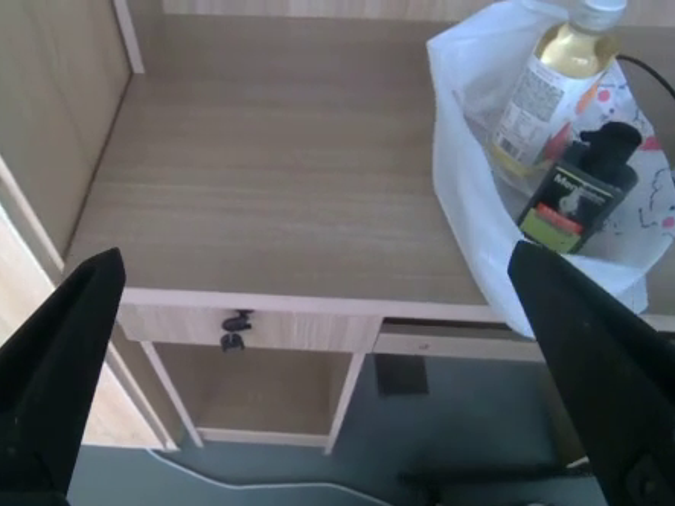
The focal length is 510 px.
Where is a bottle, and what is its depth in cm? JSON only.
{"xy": [575, 52], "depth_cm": 44.2}
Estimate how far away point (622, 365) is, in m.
0.09
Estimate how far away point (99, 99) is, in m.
0.56
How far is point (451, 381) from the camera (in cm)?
116.0
